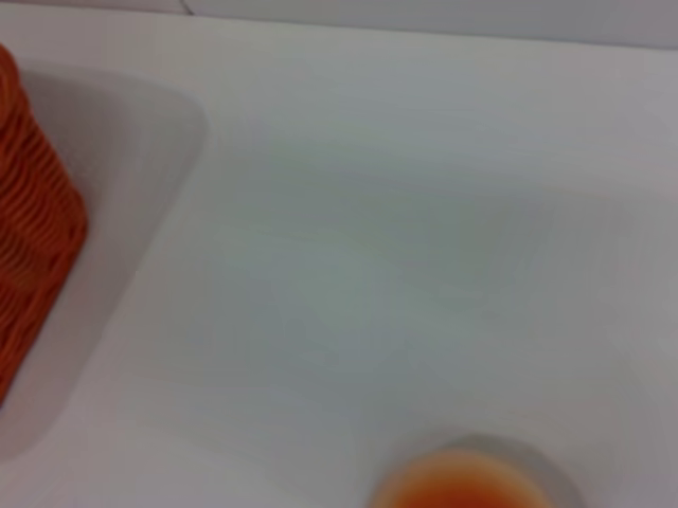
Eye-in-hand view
What's the depth of the basket at [32, 233] in this frame in meters? Use a full sentence. From the look of it, the basket at [32, 233] is 0.295 m from the camera.
Can you tell me whether point [622, 201] or point [72, 100] is closer to the camera? Use a full sentence. Between point [72, 100] and point [622, 201], the nearer to the camera turns out to be point [622, 201].
If you measured straight from point [622, 201] to the basket at [32, 233] with a ruler, what would you get in meters? Use a full sentence. The distance separating point [622, 201] and the basket at [32, 233] is roughly 0.256 m.
From the camera's point of view, which is nearer: point [621, 78] or point [442, 470]? Use a full sentence. Of point [621, 78] and point [442, 470], the one in front from the camera's view is point [442, 470].
What's the depth to point [206, 253] in meters? Use a full sentence. The distance from the camera to point [206, 253] comes out to 0.311 m.
What is the direct line distance between point [206, 253] and point [72, 100] in meters? Tell me briefly. The distance from point [206, 253] to point [72, 100] is 0.150 m.
How far is point [344, 345] from me, looking through this camera in meters? Use a full sentence. From the look of it, point [344, 345] is 0.270 m from the camera.
